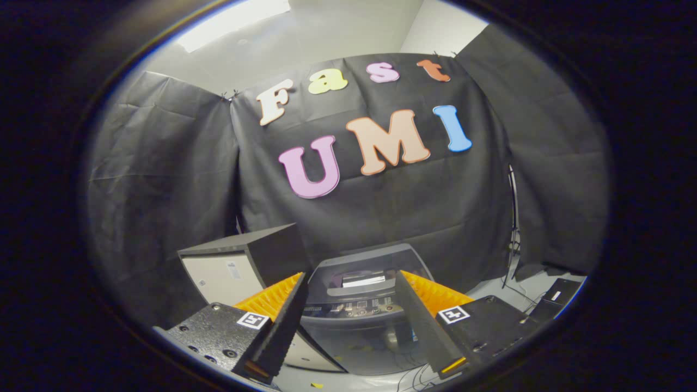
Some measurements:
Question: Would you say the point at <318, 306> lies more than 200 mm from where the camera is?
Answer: yes

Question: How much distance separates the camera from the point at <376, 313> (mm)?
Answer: approximately 322 mm

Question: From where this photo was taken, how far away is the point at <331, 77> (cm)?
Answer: approximately 81.7 cm

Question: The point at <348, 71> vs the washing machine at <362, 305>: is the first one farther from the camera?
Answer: yes

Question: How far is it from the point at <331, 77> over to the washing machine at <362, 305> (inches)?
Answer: approximately 49.6 in

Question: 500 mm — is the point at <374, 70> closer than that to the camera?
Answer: no

